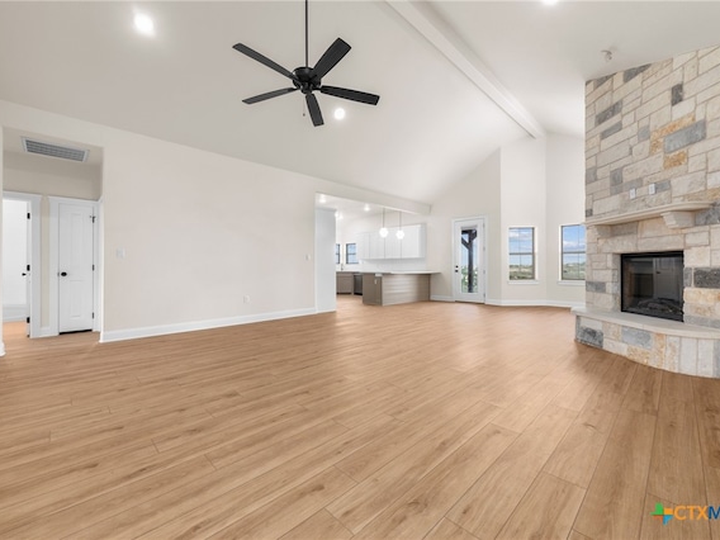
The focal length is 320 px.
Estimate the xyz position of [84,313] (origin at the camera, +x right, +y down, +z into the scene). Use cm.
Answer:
(-451, 72, 506)

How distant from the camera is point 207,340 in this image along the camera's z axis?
4190 mm

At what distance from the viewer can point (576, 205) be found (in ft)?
23.3

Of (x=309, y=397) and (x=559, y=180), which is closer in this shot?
(x=309, y=397)

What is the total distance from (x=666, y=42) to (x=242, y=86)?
4668mm

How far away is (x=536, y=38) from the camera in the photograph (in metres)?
3.79

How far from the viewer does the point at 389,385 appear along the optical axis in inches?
99.6

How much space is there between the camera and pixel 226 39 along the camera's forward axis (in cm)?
356

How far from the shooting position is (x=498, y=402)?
2220mm

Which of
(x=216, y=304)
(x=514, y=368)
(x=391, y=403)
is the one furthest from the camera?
(x=216, y=304)

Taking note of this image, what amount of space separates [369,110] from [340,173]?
63.5 inches

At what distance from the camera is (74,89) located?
358cm

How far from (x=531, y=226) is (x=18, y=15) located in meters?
8.83

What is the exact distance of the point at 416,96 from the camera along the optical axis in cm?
536

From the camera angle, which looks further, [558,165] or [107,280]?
[558,165]

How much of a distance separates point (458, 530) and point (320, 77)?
3336 mm

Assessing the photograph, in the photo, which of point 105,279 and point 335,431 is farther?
point 105,279

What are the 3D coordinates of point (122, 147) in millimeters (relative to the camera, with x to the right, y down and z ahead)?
(-3236, -1660, 4216)

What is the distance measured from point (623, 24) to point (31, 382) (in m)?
6.44

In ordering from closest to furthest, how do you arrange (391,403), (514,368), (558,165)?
(391,403), (514,368), (558,165)

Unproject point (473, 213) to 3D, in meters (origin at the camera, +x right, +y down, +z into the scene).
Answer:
(2.98, -1.49, 8.40)

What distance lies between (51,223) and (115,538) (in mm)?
5561

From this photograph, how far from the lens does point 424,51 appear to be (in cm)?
451
